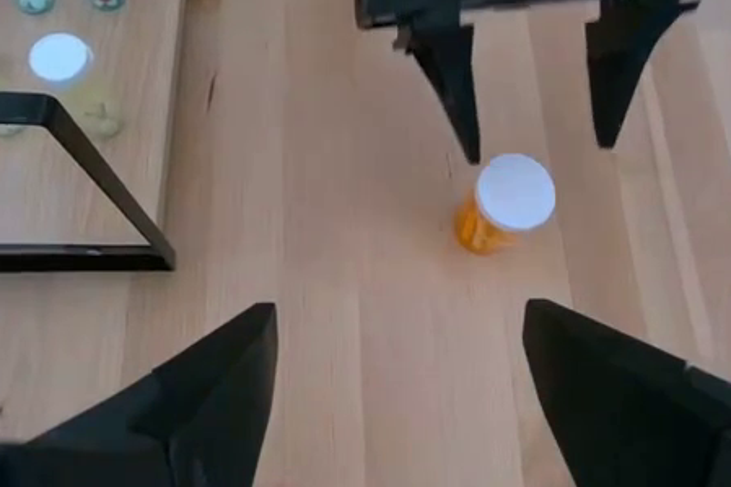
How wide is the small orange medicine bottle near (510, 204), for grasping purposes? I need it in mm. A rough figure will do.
39 millimetres

